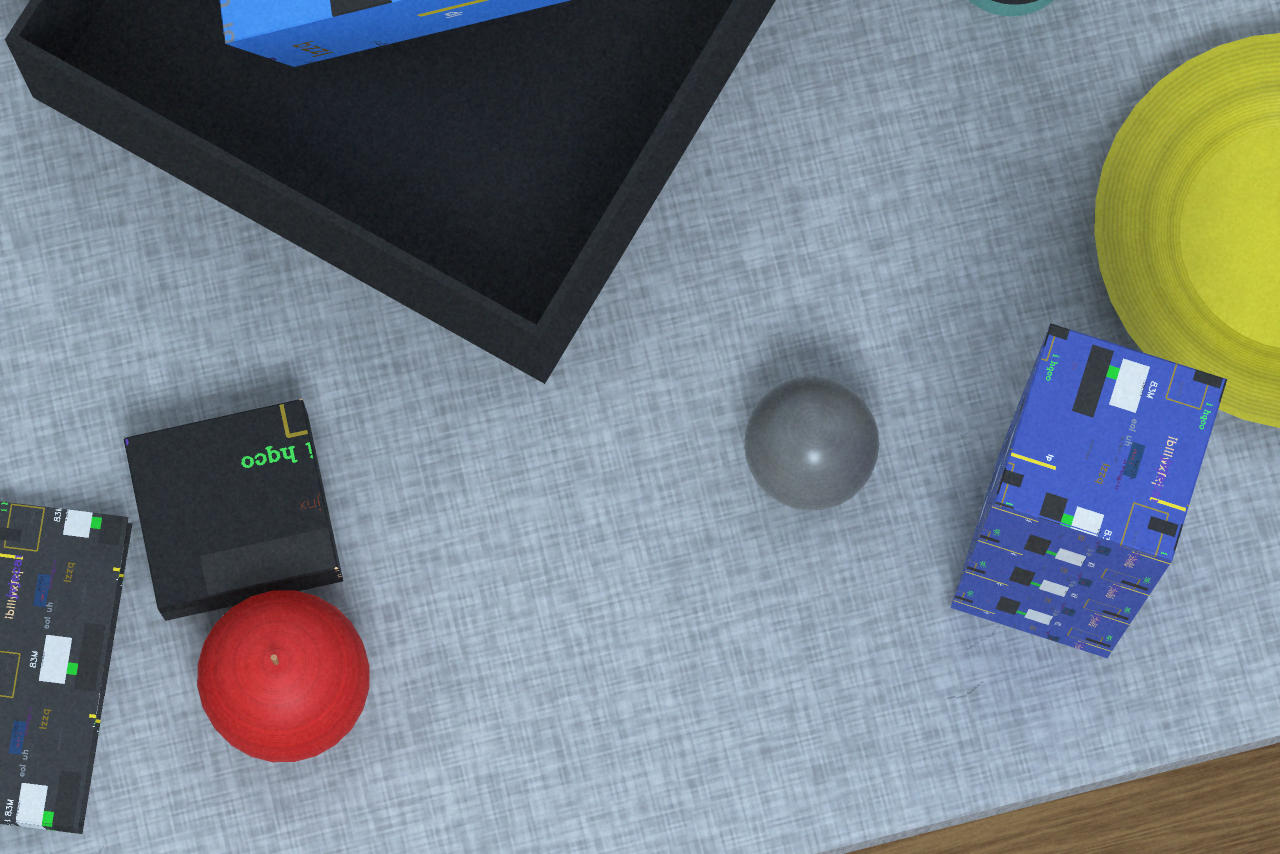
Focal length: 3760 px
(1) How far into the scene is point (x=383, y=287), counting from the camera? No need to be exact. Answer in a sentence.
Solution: It's roughly 1.6 m from the lens.
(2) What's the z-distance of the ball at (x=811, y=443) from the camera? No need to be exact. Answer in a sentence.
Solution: It's roughly 1.6 m from the lens.
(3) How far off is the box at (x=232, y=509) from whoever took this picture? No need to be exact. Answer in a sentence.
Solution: It's roughly 1.6 m from the lens.
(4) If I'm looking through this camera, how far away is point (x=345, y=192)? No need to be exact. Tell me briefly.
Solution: Close to 1.6 m.
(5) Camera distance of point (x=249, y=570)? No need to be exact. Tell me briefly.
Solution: Close to 1.6 m.
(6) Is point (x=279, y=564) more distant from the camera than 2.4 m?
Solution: no
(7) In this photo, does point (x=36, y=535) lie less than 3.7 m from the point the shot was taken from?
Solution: yes
